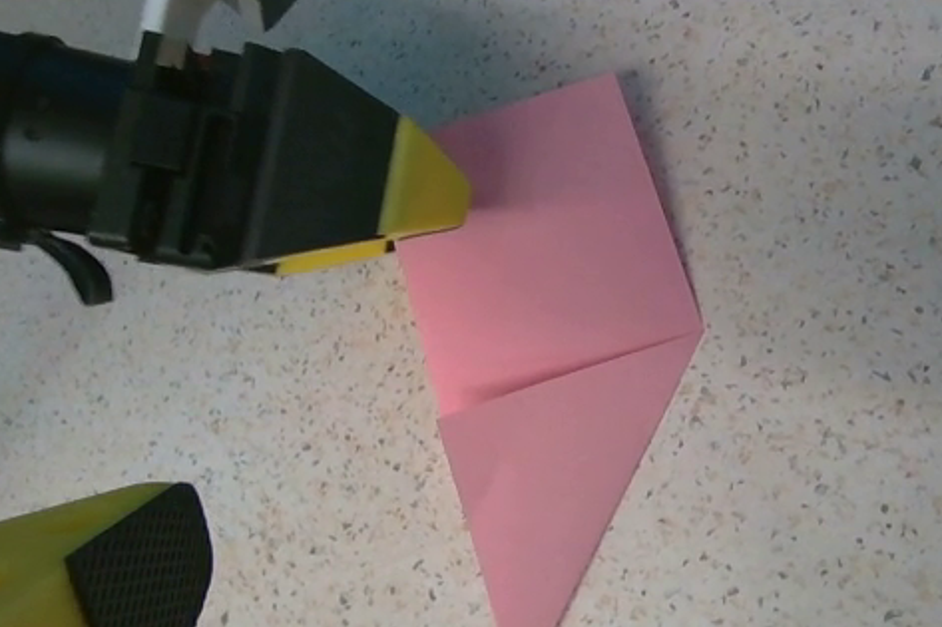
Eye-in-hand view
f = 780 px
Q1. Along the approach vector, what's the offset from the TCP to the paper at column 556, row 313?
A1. Approx. 17.1 cm

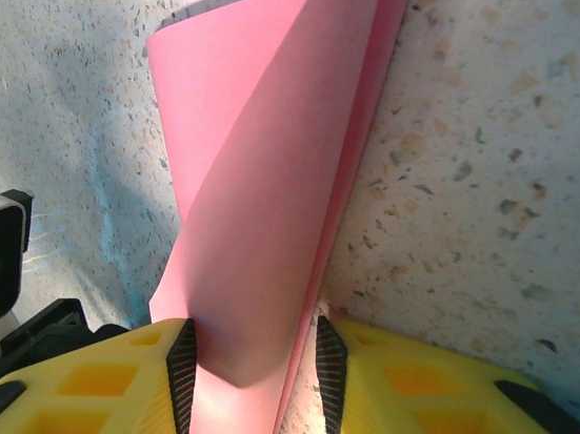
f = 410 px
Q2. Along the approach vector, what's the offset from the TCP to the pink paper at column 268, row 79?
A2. Approx. 1.0 cm

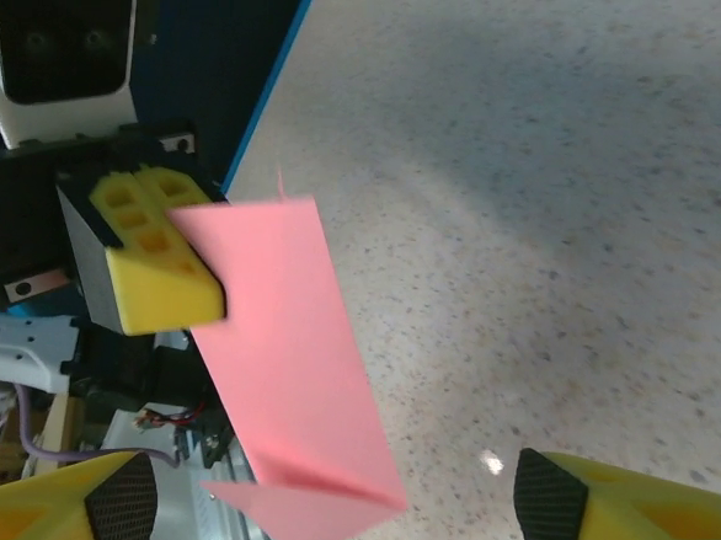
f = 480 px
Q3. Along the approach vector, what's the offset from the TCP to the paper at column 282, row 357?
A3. Approx. 5.9 cm

